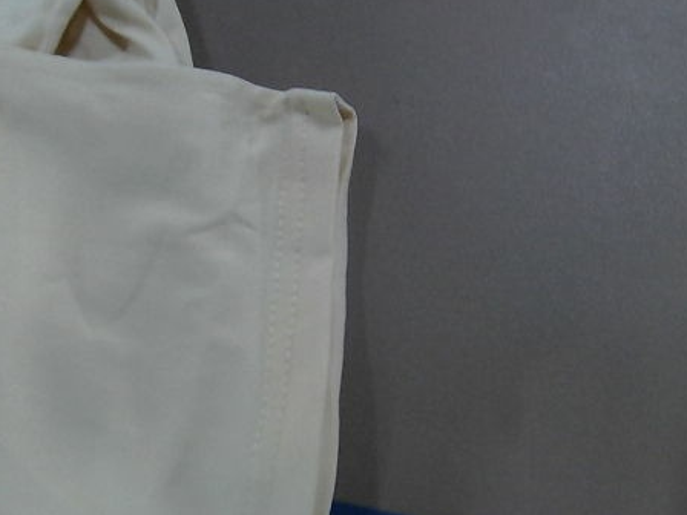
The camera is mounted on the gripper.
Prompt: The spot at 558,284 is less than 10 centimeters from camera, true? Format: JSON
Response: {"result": false}

